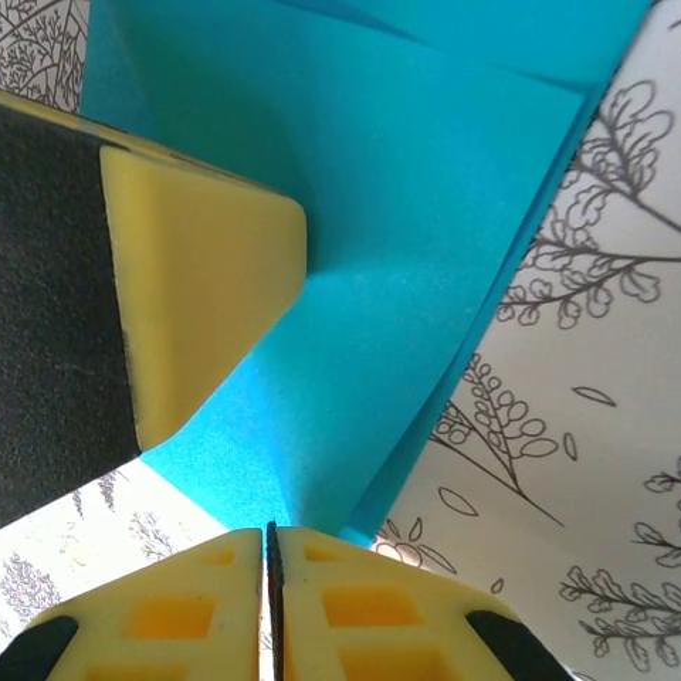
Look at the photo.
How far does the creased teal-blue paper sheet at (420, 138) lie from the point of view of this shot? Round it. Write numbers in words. Three inches.
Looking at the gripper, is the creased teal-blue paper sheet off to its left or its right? Right.
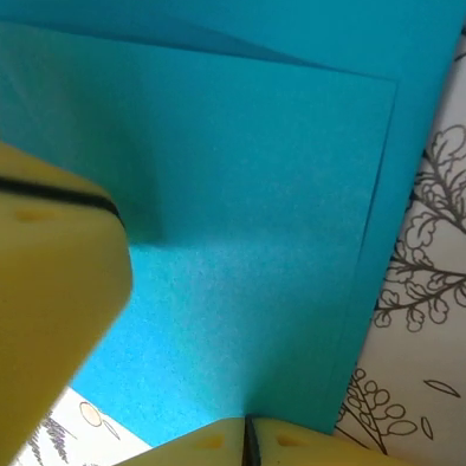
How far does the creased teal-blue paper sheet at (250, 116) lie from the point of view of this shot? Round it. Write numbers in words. Three inches.
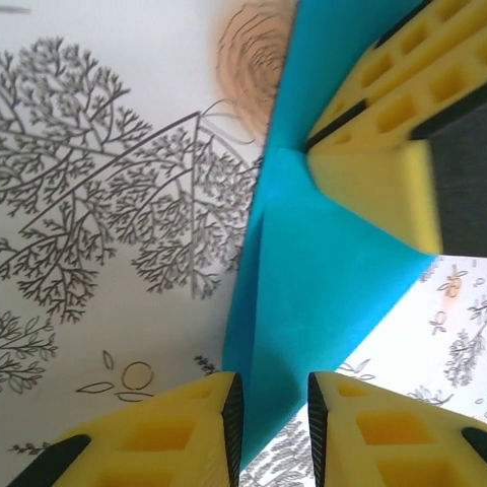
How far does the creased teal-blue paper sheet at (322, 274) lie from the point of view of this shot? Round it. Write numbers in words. Five inches.
